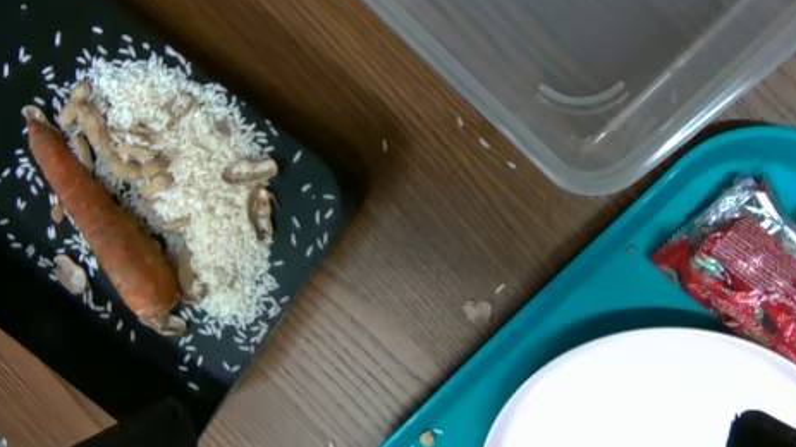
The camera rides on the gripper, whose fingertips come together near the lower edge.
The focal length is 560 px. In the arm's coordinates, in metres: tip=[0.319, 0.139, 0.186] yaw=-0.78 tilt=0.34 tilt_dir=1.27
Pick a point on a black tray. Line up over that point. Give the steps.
Black tray: at (31, 0)
Where the gripper would land: (522, 242)
Offset right in the picture ≈ -0.269 m
Offset up in the picture ≈ 0.125 m
Picture right, in the arm's axes = (cos(yaw), sin(yaw)) = (cos(-0.78), sin(-0.78)) = (0.711, -0.703)
Picture up, in the arm's axes = (-sin(yaw), cos(yaw)) = (0.703, 0.711)
Move = offset right * picture right + offset up * picture up = -0.269 * (0.711, -0.703) + 0.125 * (0.703, 0.711) = (-0.103, 0.278) m
Target = tip + move = (0.319, 0.139) + (-0.103, 0.278) = (0.216, 0.417) m
Distance to move = sqrt((-0.103)^2 + 0.278^2) = 0.296 m
Lined up already (within 0.02 m)? 0.296 >= 0.02, so no
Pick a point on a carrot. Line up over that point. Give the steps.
Carrot: at (134, 262)
Where the gripper would land: (522, 242)
Offset right in the picture ≈ -0.198 m
Offset up in the picture ≈ -0.013 m
Picture right, in the arm's axes = (cos(yaw), sin(yaw)) = (cos(-0.78), sin(-0.78)) = (0.711, -0.703)
Picture up, in the arm's axes = (-sin(yaw), cos(yaw)) = (0.703, 0.711)
Move = offset right * picture right + offset up * picture up = -0.198 * (0.711, -0.703) + (-0.013) * (0.703, 0.711) = (-0.150, 0.130) m
Target = tip + move = (0.319, 0.139) + (-0.150, 0.130) = (0.169, 0.269) m
Distance to move = sqrt((-0.150)^2 + 0.130^2) = 0.198 m
Lined up already (within 0.02 m)? 0.198 >= 0.02, so no
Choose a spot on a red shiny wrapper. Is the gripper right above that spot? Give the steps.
Red shiny wrapper: at (757, 282)
Where the gripper would land: (522, 242)
Offset right in the picture ≈ 0.101 m
Offset up in the picture ≈ -0.008 m
Picture right, in the arm's axes = (cos(yaw), sin(yaw)) = (cos(-0.78), sin(-0.78)) = (0.711, -0.703)
Picture up, in the arm's axes = (-sin(yaw), cos(yaw)) = (0.703, 0.711)
Move = offset right * picture right + offset up * picture up = 0.101 * (0.711, -0.703) + (-0.008) * (0.703, 0.711) = (0.066, -0.077) m
Target = tip + move = (0.319, 0.139) + (0.066, -0.077) = (0.385, 0.062) m
Distance to move = sqrt(0.066^2 + (-0.077)^2) = 0.101 m
Lined up (within 0.02 m)? 0.101 >= 0.02, so no
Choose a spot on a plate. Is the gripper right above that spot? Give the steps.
Plate: at (607, 439)
Where the gripper would land: (522, 242)
Offset right in the picture ≈ 0.046 m
Offset up in the picture ≈ -0.099 m
Picture right, in the arm's axes = (cos(yaw), sin(yaw)) = (cos(-0.78), sin(-0.78)) = (0.711, -0.703)
Picture up, in the arm's axes = (-sin(yaw), cos(yaw)) = (0.703, 0.711)
Move = offset right * picture right + offset up * picture up = 0.046 * (0.711, -0.703) + (-0.099) * (0.703, 0.711) = (-0.037, -0.103) m
Target = tip + move = (0.319, 0.139) + (-0.037, -0.103) = (0.282, 0.036) m
Distance to move = sqrt((-0.037)^2 + (-0.103)^2) = 0.109 m
Lined up (within 0.02 m)? 0.109 >= 0.02, so no
